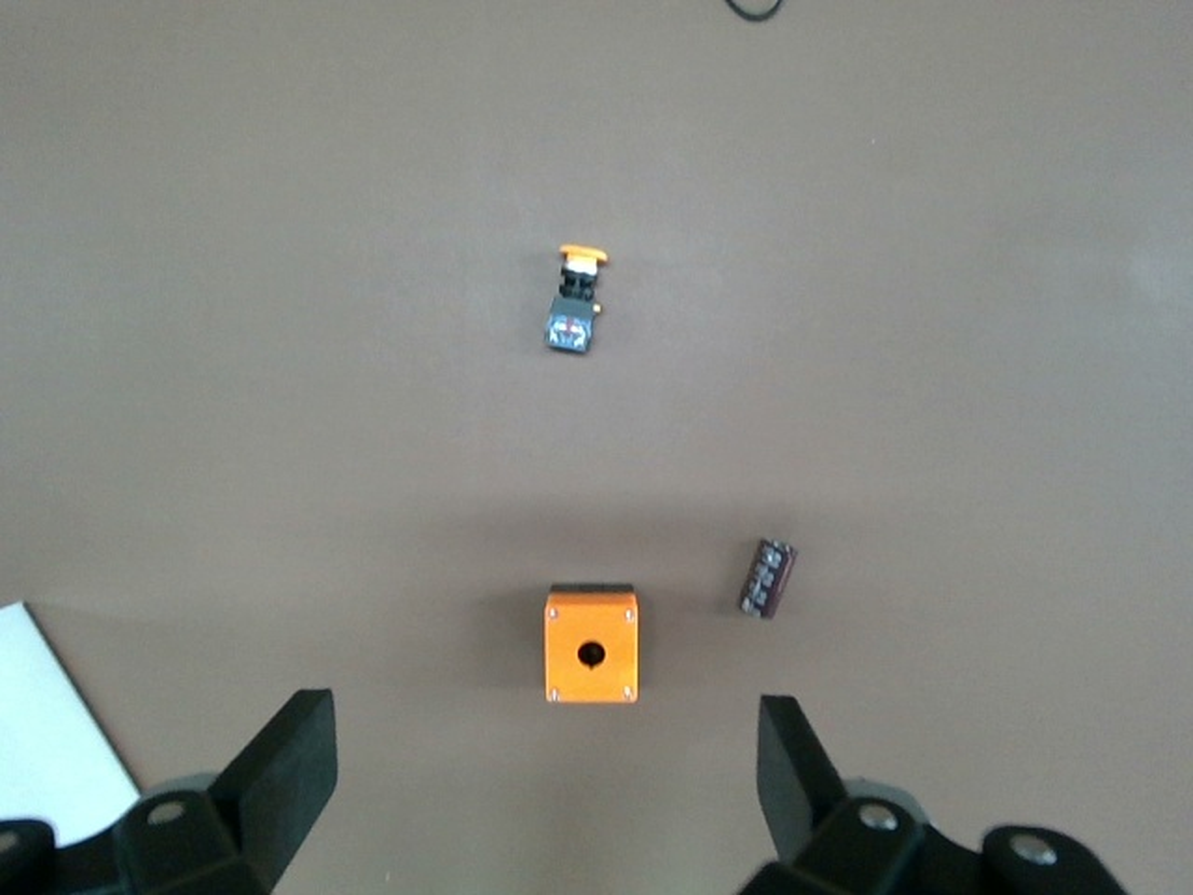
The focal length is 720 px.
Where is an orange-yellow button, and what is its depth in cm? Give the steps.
Position in the image: (589, 619)
Opposite edges: (545, 643), (636, 643)
Size in pixels = 636 − 545 = 91 px
True size ≈ 7.1 cm
Depth = focal length × true size / size in pixels = 720 × 7.1 / 91 = 56.2 cm
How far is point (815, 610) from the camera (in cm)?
62.5
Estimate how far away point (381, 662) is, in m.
0.629
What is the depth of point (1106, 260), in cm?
59.3
